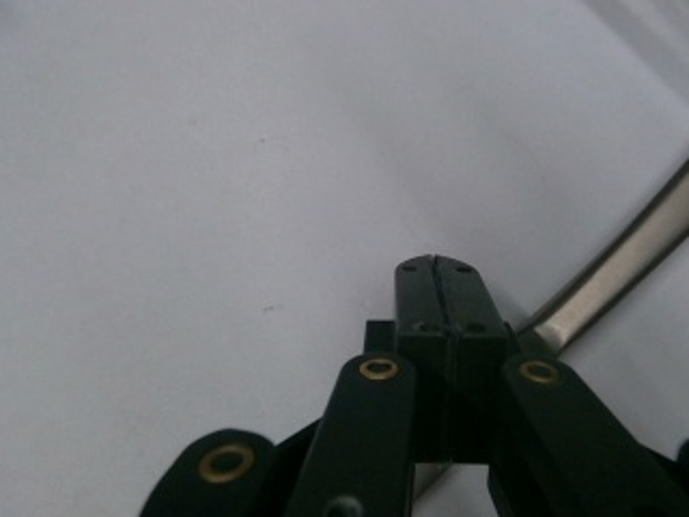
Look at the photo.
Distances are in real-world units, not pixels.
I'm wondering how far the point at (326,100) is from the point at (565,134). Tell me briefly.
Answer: It's about 0.067 meters.
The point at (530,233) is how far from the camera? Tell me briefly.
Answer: Maybe 0.115 meters.
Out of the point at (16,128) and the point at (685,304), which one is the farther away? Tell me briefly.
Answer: The point at (16,128) is further.
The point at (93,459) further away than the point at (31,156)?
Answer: nope
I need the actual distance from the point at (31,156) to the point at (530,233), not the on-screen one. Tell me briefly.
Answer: Roughly 0.145 meters in a straight line.
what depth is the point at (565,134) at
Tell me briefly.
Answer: I'd say 0.121 meters.
